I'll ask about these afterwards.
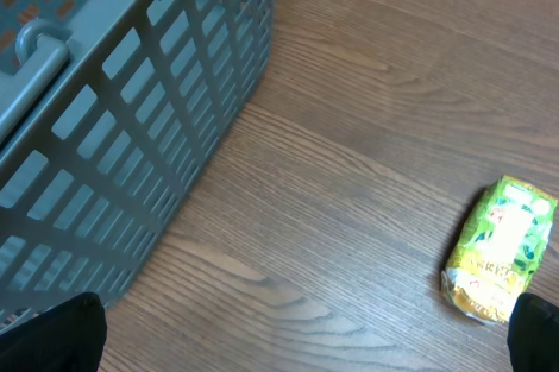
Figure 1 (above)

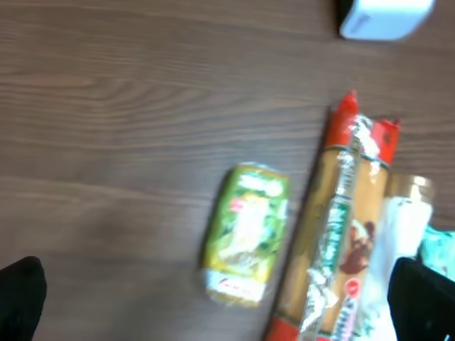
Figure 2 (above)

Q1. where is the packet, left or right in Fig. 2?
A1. Right

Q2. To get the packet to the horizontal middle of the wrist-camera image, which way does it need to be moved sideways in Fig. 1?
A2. Left

